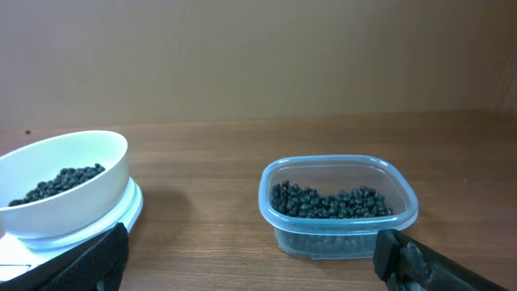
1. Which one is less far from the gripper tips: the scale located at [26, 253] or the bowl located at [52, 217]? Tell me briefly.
the bowl
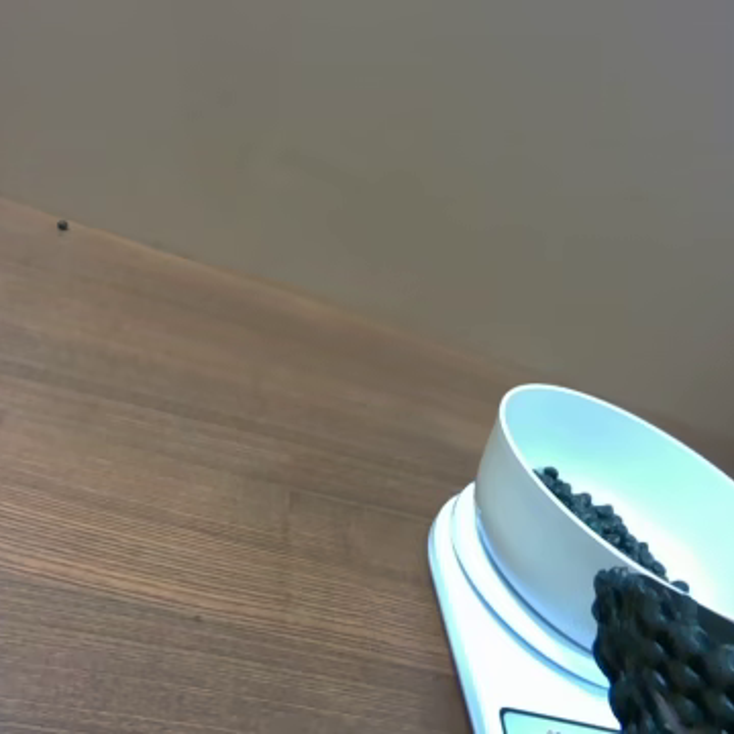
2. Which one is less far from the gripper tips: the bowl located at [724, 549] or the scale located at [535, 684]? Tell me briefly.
the scale
